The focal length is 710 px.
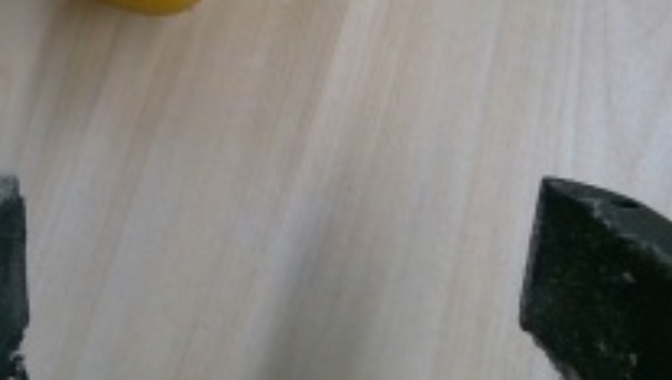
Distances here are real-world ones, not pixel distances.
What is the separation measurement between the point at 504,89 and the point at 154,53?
9.5 centimetres

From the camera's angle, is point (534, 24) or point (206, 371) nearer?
point (206, 371)

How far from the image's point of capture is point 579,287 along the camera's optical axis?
9.5 cm

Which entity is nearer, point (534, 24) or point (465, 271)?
point (465, 271)

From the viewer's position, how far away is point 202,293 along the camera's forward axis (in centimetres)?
17.4

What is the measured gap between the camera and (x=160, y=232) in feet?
0.582

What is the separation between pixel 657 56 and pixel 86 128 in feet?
0.505

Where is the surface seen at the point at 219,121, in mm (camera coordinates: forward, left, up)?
(187, 32, 18)

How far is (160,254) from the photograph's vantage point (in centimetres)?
17.6

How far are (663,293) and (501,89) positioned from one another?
123mm

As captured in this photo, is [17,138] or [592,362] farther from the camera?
[17,138]

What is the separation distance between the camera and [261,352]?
0.562 feet

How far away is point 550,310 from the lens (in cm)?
10.1

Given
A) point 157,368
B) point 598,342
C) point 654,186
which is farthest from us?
point 654,186

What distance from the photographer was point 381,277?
0.179 meters

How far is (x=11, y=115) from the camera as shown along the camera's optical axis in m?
0.183

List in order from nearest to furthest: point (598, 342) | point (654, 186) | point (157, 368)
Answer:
point (598, 342)
point (157, 368)
point (654, 186)

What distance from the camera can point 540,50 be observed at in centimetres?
20.1

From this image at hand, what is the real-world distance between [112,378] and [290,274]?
0.051 metres

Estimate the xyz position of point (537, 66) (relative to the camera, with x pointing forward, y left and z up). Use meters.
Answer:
(0.199, -0.052, 0.033)

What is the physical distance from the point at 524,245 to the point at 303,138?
0.061 m

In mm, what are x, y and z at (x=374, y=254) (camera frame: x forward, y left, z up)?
(181, -9, -16)

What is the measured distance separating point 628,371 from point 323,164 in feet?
0.360
